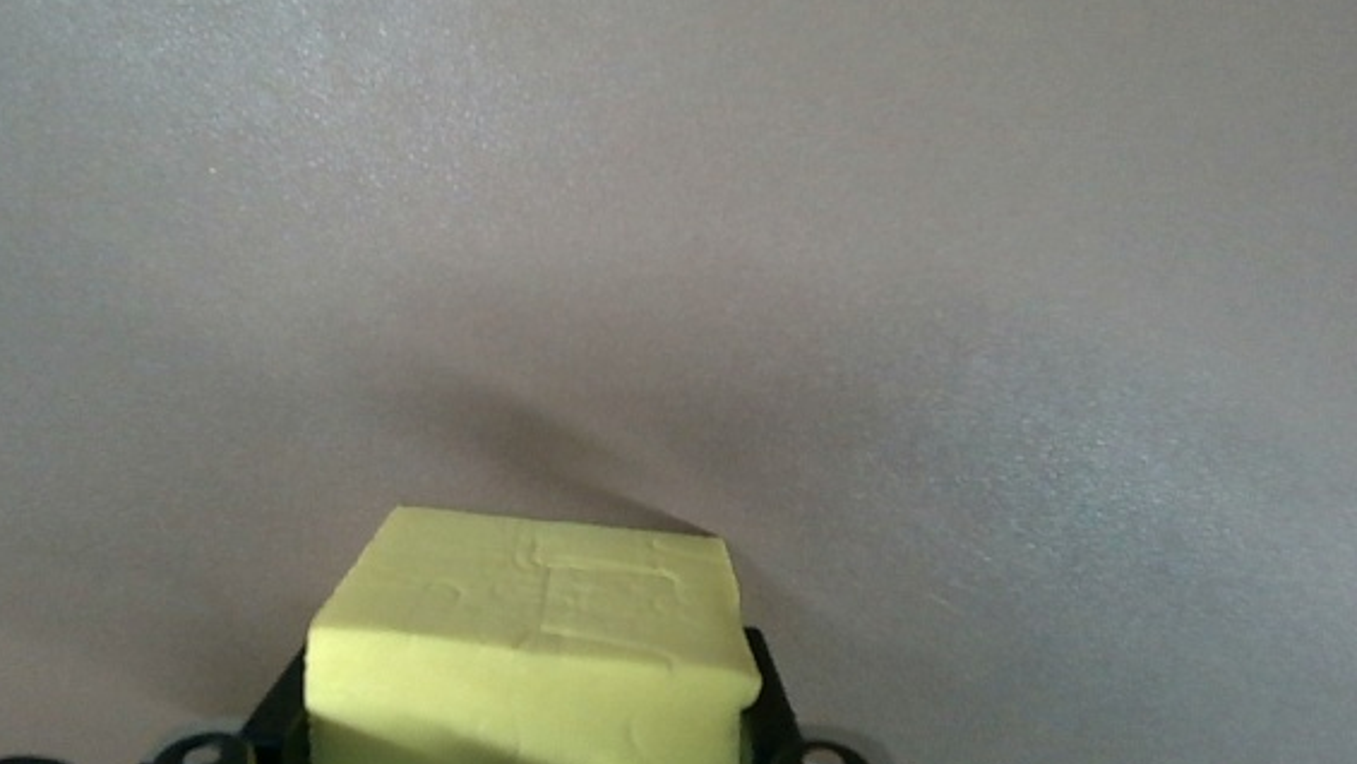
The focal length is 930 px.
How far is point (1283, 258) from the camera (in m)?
0.179
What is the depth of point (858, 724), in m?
0.190
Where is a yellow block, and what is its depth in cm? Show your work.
Location: (531, 685)
Edges: (308, 707), (737, 738)
Apparent span = √((737 - 308)² + (738 - 707)²) = 430 px
True span ≈ 5.8 cm
Distance = focal length × true span / apparent span = 930 × 5.8 / 430 = 12.5 cm
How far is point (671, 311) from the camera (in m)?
0.179
